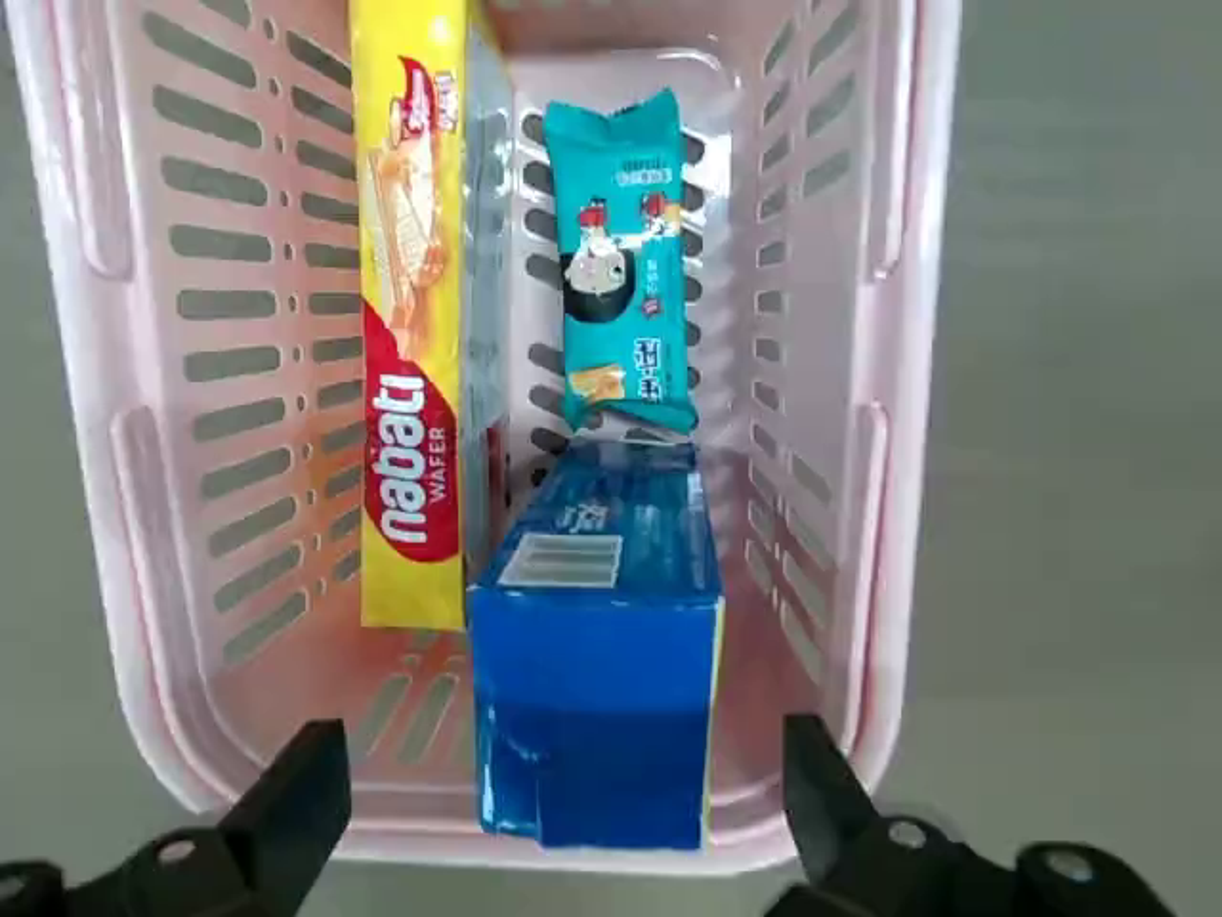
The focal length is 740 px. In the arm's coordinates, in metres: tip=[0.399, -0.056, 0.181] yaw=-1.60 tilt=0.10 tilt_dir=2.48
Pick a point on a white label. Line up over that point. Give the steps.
White label: at (562, 560)
Spot straight below the gripper: (574, 714)
Gap right in the picture ≈ -0.005 m
Gap up in the picture ≈ 0.027 m
Picture right, in the arm's axes = (cos(yaw), sin(yaw)) = (cos(-1.60), sin(-1.60)) = (-0.029, -1.000)
Picture up, in the arm's axes = (-sin(yaw), cos(yaw)) = (1.000, -0.029)
Move = gap right * picture right + gap up * picture up = -0.005 * (-0.029, -1.000) + 0.027 * (1.000, -0.029) = (0.027, 0.004) m
Goal = tip + move = (0.399, -0.056) + (0.027, 0.004) = (0.426, -0.052) m
Length of the move = sqrt(0.027^2 + 0.004^2) = 0.027 m
Already lined up (within 0.02 m)? 0.027 >= 0.02, so no
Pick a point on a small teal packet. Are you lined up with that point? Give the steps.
Small teal packet: at (623, 266)
Spot straight below the gripper: (574, 714)
Gap right in the picture ≈ 0.004 m
Gap up in the picture ≈ 0.100 m
Picture right, in the arm's axes = (cos(yaw), sin(yaw)) = (cos(-1.60), sin(-1.60)) = (-0.029, -1.000)
Picture up, in the arm's axes = (-sin(yaw), cos(yaw)) = (1.000, -0.029)
Move = gap right * picture right + gap up * picture up = 0.004 * (-0.029, -1.000) + 0.100 * (1.000, -0.029) = (0.100, -0.007) m
Goal = tip + move = (0.399, -0.056) + (0.100, -0.007) = (0.499, -0.063) m
Length of the move = sqrt(0.100^2 + (-0.007)^2) = 0.100 m
Lined up (within 0.02 m)? 0.100 >= 0.02, so no
